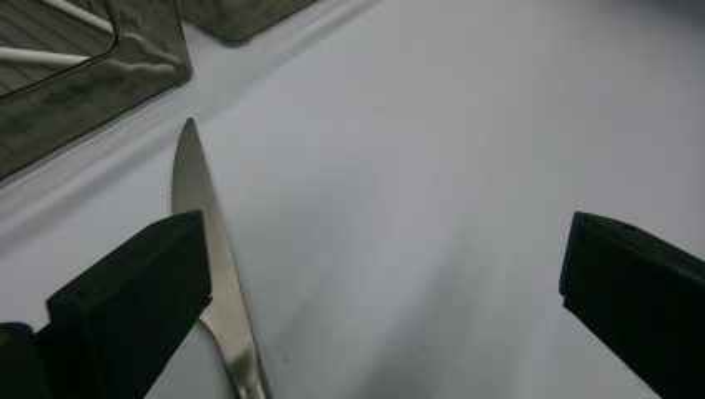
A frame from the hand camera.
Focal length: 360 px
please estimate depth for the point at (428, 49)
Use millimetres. 242
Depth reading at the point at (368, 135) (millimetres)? 189
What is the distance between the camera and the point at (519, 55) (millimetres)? 250
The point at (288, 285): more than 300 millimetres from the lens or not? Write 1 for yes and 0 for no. 0
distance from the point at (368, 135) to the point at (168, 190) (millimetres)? 99
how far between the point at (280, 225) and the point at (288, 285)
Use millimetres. 27
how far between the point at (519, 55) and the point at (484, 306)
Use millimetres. 190
